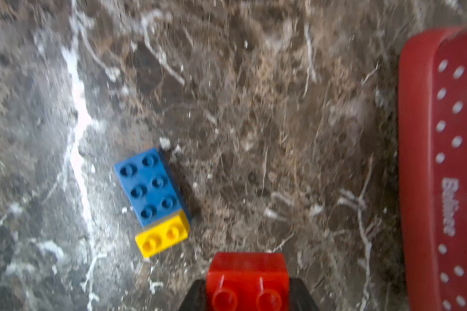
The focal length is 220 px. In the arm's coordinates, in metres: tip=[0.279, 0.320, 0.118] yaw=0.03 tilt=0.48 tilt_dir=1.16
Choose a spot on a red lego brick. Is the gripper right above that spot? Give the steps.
Red lego brick: at (247, 277)
Spot straight below the gripper: (249, 291)
Offset right in the image ≈ -0.003 m
Offset up in the image ≈ 0.011 m
Image right, in the arm's axes = (cos(yaw), sin(yaw)) = (cos(0.03), sin(0.03)) = (1.000, 0.030)
Image up, in the arm's axes = (-sin(yaw), cos(yaw)) = (-0.030, 1.000)
Move = offset right × image right + offset up × image up = -0.003 × (1.000, 0.030) + 0.011 × (-0.030, 1.000) = (-0.003, 0.011) m
New position = tip + move = (0.279, 0.320) + (-0.003, 0.011) = (0.276, 0.331) m
Distance to move = √((-0.003)² + 0.011²) = 0.011 m
Lined up (within 0.02 m)? 0.011 < 0.02, so yes
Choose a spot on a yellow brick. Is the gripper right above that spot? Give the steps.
Yellow brick: at (170, 230)
Spot straight below the gripper: (249, 291)
Offset right in the image ≈ -0.040 m
Offset up in the image ≈ 0.006 m
Image right, in the arm's axes = (cos(yaw), sin(yaw)) = (cos(0.03), sin(0.03)) = (1.000, 0.030)
Image up, in the arm's axes = (-sin(yaw), cos(yaw)) = (-0.030, 1.000)
Move = offset right × image right + offset up × image up = -0.040 × (1.000, 0.030) + 0.006 × (-0.030, 1.000) = (-0.040, 0.005) m
New position = tip + move = (0.279, 0.320) + (-0.040, 0.005) = (0.239, 0.325) m
Distance to move = √((-0.040)² + 0.005²) = 0.040 m
Lined up (within 0.02 m)? 0.040 ≥ 0.02, so no
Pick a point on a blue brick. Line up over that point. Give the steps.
Blue brick: at (144, 174)
Spot straight below the gripper: (249, 291)
Offset right in the image ≈ -0.061 m
Offset up in the image ≈ 0.041 m
Image right, in the arm's axes = (cos(yaw), sin(yaw)) = (cos(0.03), sin(0.03)) = (1.000, 0.030)
Image up, in the arm's axes = (-sin(yaw), cos(yaw)) = (-0.030, 1.000)
Move = offset right × image right + offset up × image up = -0.061 × (1.000, 0.030) + 0.041 × (-0.030, 1.000) = (-0.062, 0.039) m
New position = tip + move = (0.279, 0.320) + (-0.062, 0.039) = (0.217, 0.359) m
Distance to move = √((-0.062)² + 0.039²) = 0.073 m
Already lined up (within 0.02 m)? 0.073 ≥ 0.02, so no
